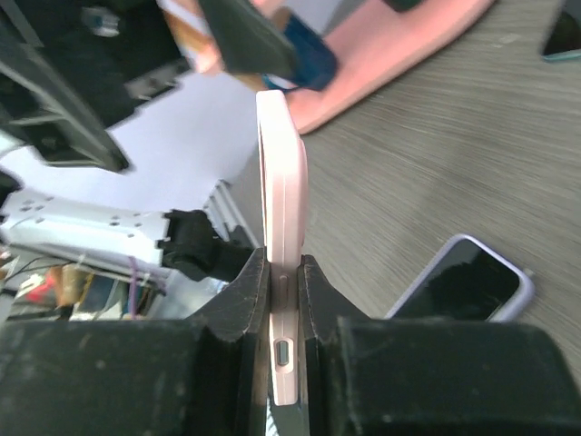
[request] quick check: the point at [253, 133] or the point at [386, 113] closer to cam?
a. the point at [386, 113]
b. the point at [253, 133]
[reply] a.
[request] distance camera the point at [476, 80]
a. 73.3 cm
b. 36.2 cm
[reply] b.
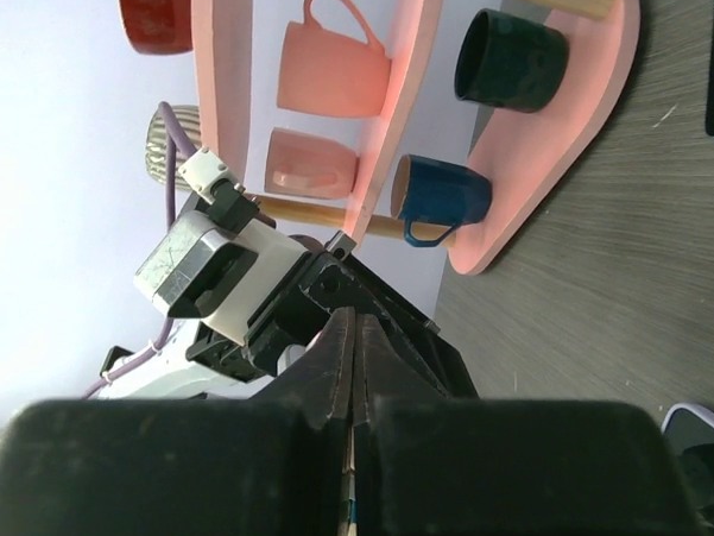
[request] quick check: the point at [311, 357] or the point at [181, 232] closer to cam?
a. the point at [181, 232]
b. the point at [311, 357]
[reply] b.
[request] distance camera the point at [429, 301]
a. 89.1 cm
b. 303.1 cm
c. 164.4 cm
d. 559.0 cm
[reply] a.
